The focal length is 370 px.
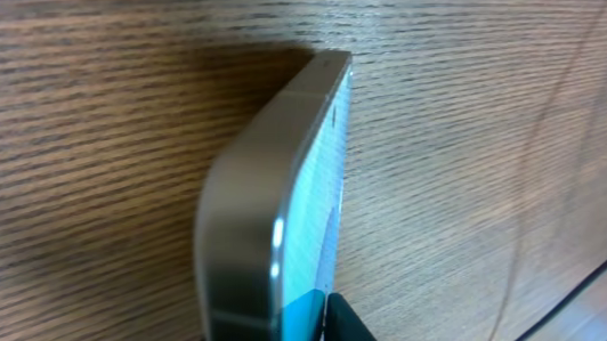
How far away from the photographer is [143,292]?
0.295ft

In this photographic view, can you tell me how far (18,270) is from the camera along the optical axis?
0.072 metres

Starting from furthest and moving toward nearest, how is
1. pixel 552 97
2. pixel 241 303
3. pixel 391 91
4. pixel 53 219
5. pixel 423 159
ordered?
pixel 552 97, pixel 423 159, pixel 391 91, pixel 53 219, pixel 241 303

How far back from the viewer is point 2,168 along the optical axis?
65 mm

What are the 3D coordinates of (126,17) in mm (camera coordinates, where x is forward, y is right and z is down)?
(67, -32, -28)

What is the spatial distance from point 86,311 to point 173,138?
46 mm

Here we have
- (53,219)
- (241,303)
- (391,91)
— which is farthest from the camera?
(391,91)

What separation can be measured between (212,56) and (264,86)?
14 millimetres

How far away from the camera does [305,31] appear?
87mm

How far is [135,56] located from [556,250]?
288 millimetres

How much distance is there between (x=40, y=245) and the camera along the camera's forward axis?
0.073 metres

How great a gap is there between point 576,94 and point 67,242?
0.691 ft

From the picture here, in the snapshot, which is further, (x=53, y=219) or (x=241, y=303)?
(x=53, y=219)

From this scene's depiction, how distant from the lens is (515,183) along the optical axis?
0.179 metres

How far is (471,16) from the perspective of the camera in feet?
0.384

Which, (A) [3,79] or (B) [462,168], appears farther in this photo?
(B) [462,168]

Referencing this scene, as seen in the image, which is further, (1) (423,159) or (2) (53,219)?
(1) (423,159)

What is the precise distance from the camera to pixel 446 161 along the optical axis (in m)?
0.141

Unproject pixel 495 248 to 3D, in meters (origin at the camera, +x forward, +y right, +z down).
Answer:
(0.199, 0.102, 0.041)

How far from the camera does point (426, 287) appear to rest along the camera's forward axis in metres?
0.173

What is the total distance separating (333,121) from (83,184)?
2.06 inches

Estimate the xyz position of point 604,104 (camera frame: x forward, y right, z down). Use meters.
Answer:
(0.199, 0.158, -0.035)

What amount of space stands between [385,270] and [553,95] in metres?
0.108
